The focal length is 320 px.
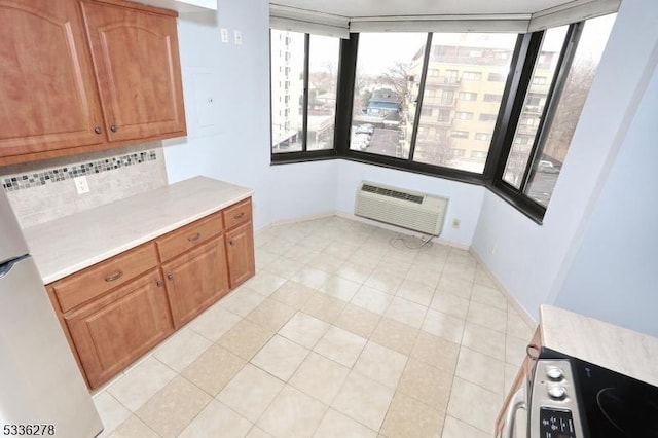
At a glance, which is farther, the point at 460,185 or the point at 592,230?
the point at 460,185

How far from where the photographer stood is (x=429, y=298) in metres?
2.76

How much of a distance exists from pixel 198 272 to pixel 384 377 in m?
1.43

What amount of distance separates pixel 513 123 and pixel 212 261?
2.97 m

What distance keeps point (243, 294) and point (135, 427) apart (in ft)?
3.78

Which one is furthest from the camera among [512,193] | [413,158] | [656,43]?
[413,158]

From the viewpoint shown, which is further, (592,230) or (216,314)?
(216,314)

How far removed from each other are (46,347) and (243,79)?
244 centimetres

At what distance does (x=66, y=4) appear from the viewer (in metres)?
1.49

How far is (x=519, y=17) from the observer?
8.82 feet

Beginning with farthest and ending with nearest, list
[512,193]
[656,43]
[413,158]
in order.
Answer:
[413,158] → [512,193] → [656,43]

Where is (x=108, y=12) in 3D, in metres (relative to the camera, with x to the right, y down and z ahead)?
(-1.15, -1.08, 1.66)

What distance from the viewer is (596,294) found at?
5.96 feet

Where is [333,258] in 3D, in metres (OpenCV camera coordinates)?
(0.05, 0.41, 3.29)

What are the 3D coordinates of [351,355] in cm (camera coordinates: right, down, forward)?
(15, 92, 214)

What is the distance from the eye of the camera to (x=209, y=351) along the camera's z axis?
212cm

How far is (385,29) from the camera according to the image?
128 inches

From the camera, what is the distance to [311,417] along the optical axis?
68.3 inches

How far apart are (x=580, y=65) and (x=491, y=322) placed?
6.62 feet

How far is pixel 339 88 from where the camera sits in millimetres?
3783

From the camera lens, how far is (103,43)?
1672 mm

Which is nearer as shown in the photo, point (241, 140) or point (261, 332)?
point (261, 332)

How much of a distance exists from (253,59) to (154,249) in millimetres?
2016
